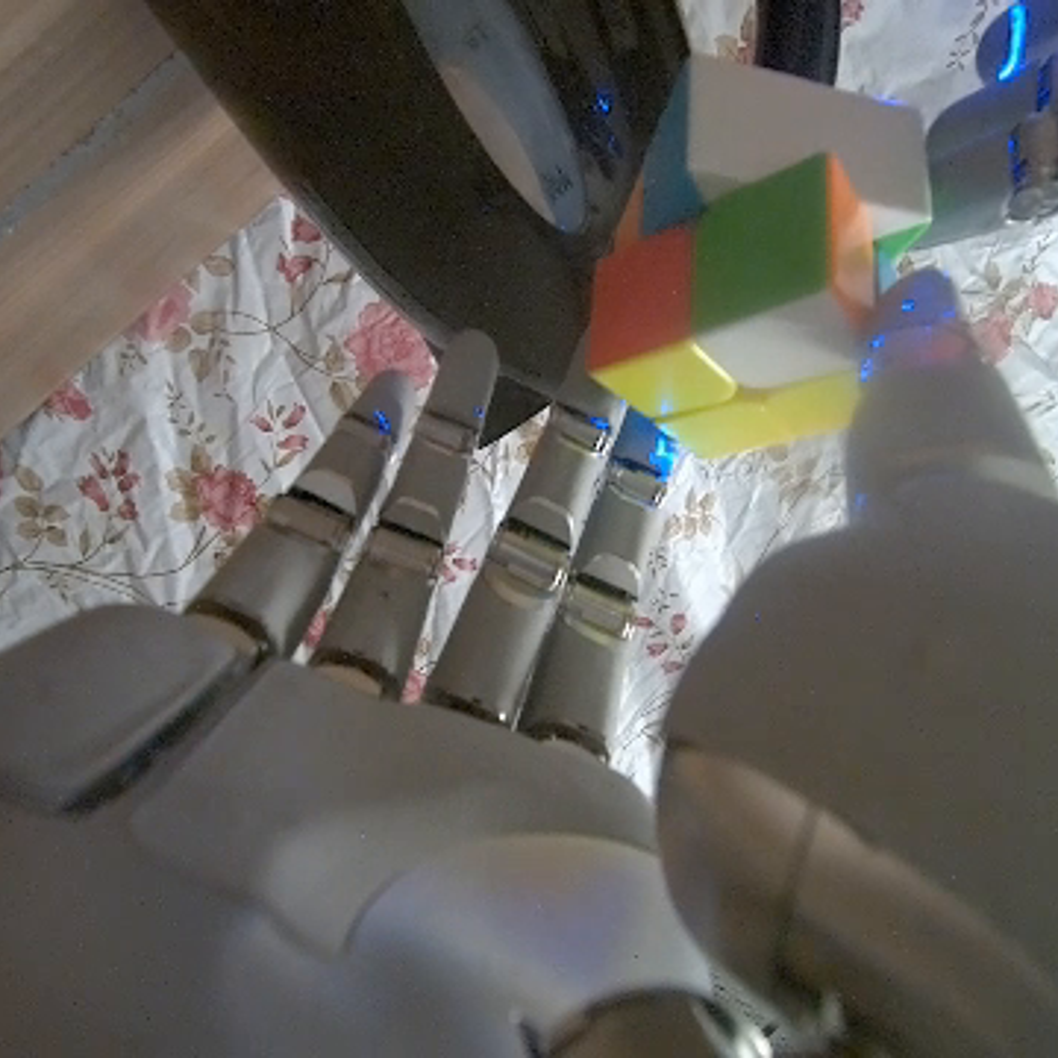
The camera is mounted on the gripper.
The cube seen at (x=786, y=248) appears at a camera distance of 4.5 in.
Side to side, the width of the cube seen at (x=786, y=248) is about 1.2 in.
